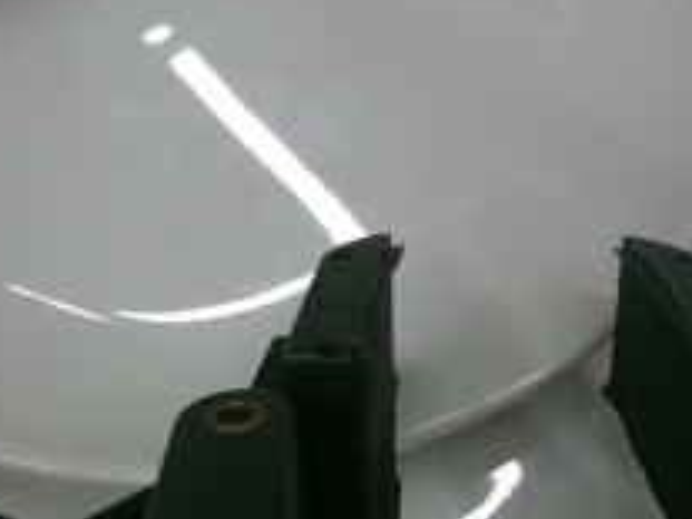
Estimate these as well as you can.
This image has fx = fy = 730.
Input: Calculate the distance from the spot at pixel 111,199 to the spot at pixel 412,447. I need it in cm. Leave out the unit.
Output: 8.9
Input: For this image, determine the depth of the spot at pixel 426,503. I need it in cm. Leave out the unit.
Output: 9.5
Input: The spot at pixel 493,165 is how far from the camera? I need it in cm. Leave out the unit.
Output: 14.5
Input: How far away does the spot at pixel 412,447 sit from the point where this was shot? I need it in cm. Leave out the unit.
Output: 9.7
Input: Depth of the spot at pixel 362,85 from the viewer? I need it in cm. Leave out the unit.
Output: 16.6
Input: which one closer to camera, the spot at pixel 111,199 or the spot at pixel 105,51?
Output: spot at pixel 111,199
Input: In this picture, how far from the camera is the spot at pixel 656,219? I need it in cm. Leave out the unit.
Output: 11.8
